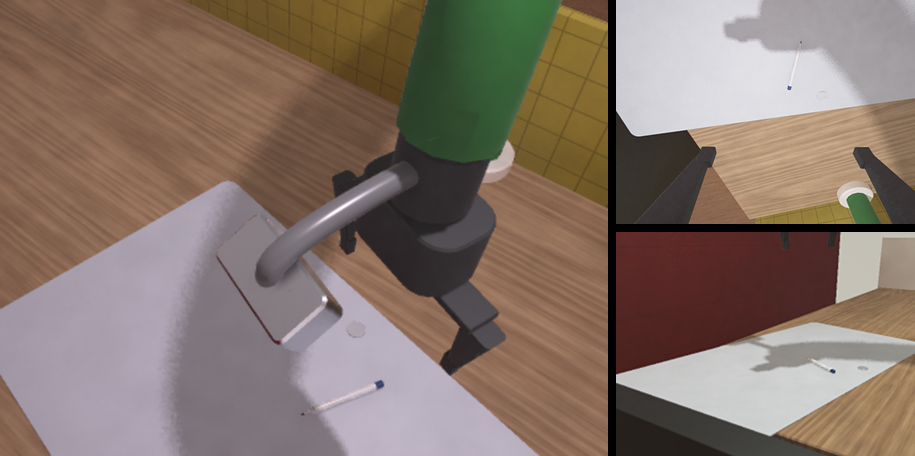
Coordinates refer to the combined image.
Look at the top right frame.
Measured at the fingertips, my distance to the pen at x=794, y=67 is 22.4 cm.
